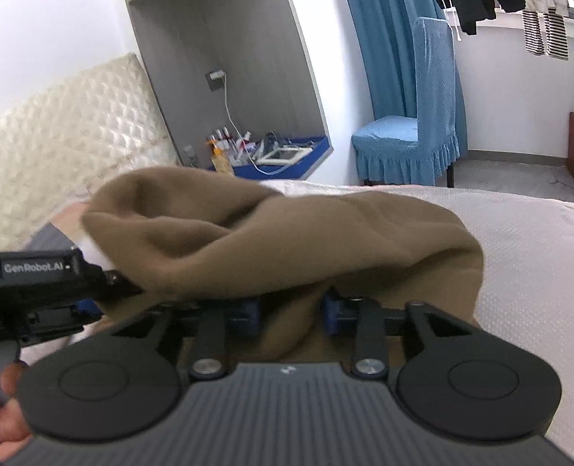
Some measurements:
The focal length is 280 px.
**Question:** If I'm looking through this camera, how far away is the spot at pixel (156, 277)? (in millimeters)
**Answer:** 96 mm.

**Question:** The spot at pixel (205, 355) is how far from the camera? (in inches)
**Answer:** The camera is 2.5 in from the spot at pixel (205, 355).

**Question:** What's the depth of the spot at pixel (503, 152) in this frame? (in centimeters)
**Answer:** That's 159.9 cm.

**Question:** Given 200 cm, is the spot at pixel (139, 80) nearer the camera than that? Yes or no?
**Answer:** yes

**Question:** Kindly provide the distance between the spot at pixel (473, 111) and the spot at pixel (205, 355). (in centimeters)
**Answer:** I'd say 225.1 cm.

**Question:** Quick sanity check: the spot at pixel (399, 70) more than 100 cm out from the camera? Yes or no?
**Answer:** yes

